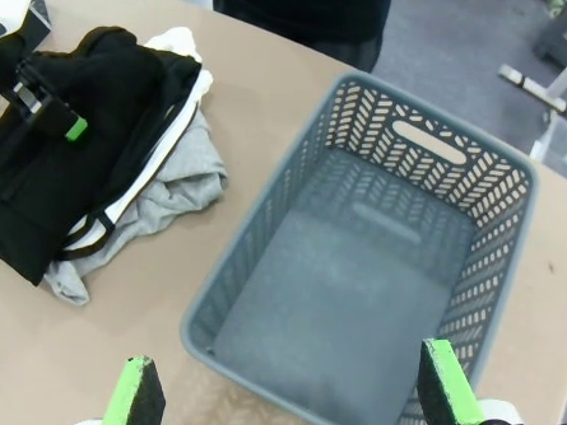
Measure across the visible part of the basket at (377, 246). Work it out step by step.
Real size ~ 22.2 cm
Edges: (255, 205), (494, 326)
Size in the image = sqrt((494 - 255)**2 + (326 - 205)**2) = 268 px
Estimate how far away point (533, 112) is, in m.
1.796
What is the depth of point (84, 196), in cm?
40.1
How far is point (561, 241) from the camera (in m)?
0.542
